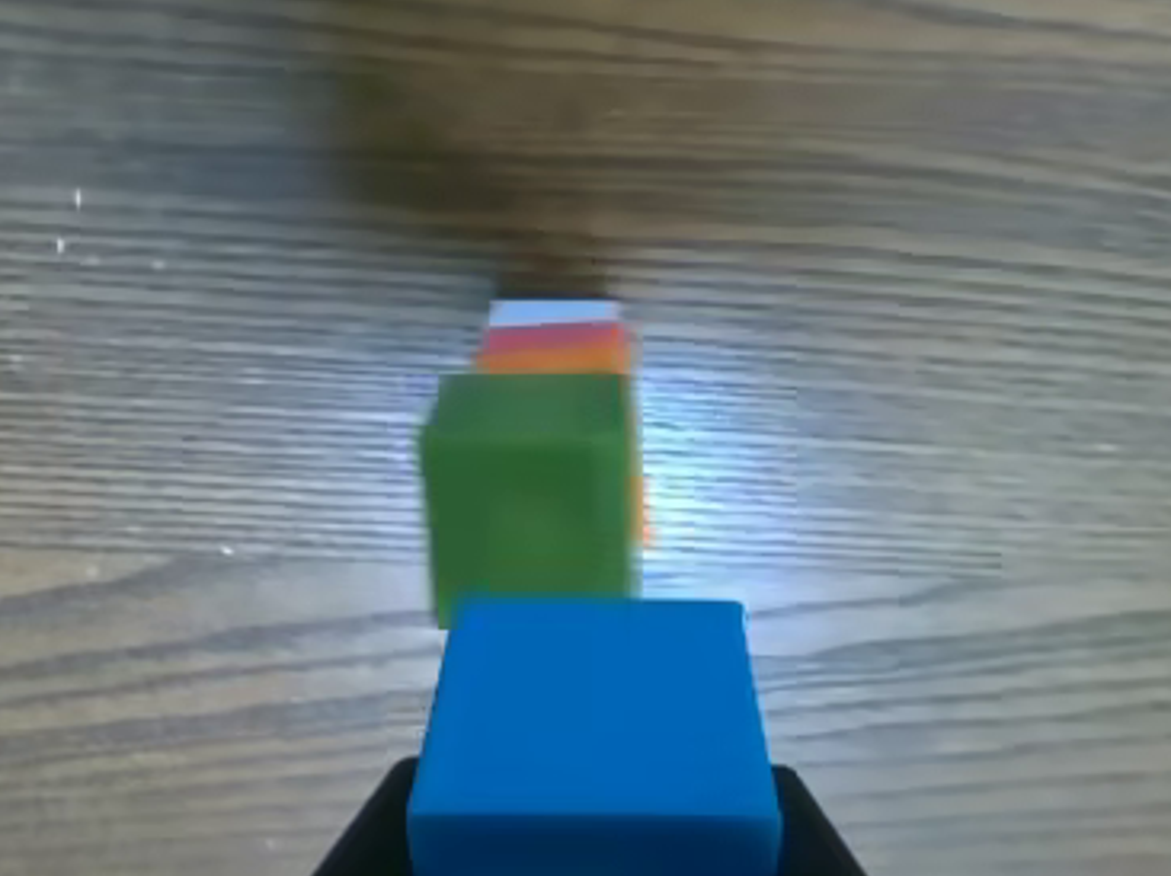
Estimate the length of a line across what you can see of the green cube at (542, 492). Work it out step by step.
Actual size ≈ 2.5 cm
Edges: (427, 502), (631, 485)
Apparent size = √((631 − 427)² + (502 − 485)²) = 205 px
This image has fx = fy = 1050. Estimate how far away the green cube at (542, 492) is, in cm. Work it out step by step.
Depth = focal length × actual size ÷ apparent size = 1050 × 2.5 ÷ 205 = 12.8 cm
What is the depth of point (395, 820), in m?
0.087
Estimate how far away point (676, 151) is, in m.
0.209
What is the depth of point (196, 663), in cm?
24.9
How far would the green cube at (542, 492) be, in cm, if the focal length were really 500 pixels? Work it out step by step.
Depth = focal length × actual size ÷ apparent size = 500 × 2.5 ÷ 205 = 6.1 cm
